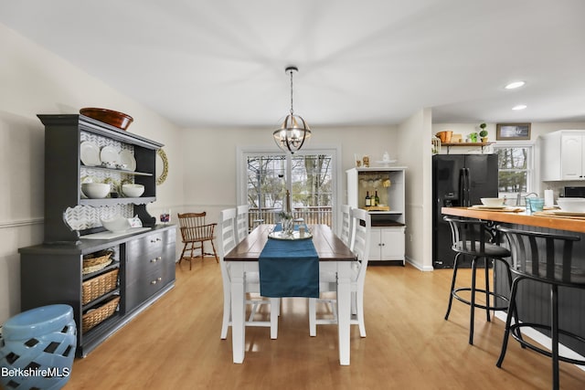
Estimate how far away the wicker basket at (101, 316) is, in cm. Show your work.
Endpoints: (82, 325), (120, 299)
True size ≈ 37.3 cm
Apparent size = √((120 − 82)² + (325 − 299)²) = 46 px
Focal length ≈ 270 px
Distance from the camera = focal length × true size ÷ apparent size = 270 × 37.3 ÷ 46 = 218.9 cm
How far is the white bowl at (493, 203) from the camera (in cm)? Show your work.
Endpoints: (481, 202), (504, 202)
True size ≈ 19.9 cm
Apparent size = 504 − 481 = 23 px
Distance from the camera = focal length × true size ÷ apparent size = 270 × 19.9 ÷ 23 = 233.6 cm
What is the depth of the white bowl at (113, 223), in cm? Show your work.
Endpoints: (103, 227), (128, 221)
True size ≈ 25.1 cm
Apparent size = √((128 − 103)² + (227 − 221)²) = 26 px
Distance from the camera = focal length × true size ÷ apparent size = 270 × 25.1 ÷ 26 = 260.7 cm
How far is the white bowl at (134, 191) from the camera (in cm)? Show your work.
Endpoints: (121, 190), (144, 190)
True size ≈ 25.9 cm
Apparent size = 144 − 121 = 23 px
Distance from the camera = focal length × true size ÷ apparent size = 270 × 25.9 ÷ 23 = 304.0 cm
